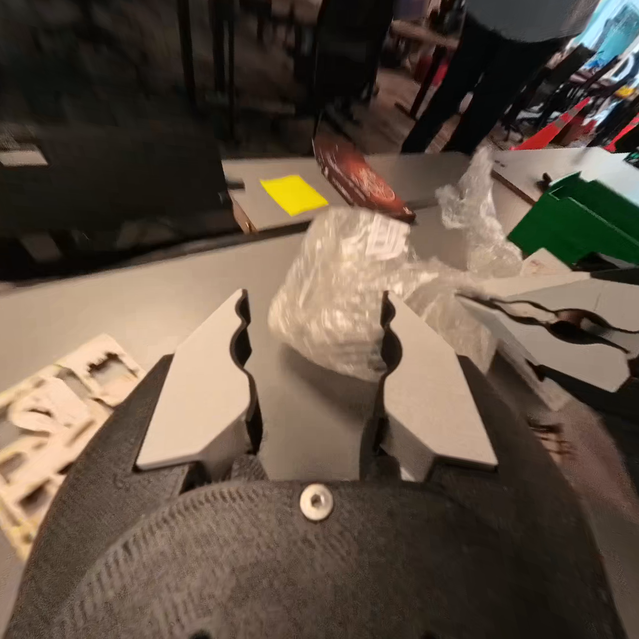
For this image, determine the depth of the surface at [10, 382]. About 7.3 in from the camera.
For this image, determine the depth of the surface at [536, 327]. About 6.3 in from the camera.
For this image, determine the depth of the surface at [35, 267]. About 11.0 in from the camera.
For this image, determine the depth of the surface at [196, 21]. About 119.4 in from the camera.
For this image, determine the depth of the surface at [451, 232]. About 18.7 in from the camera.
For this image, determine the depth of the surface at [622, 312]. About 5.8 in from the camera.
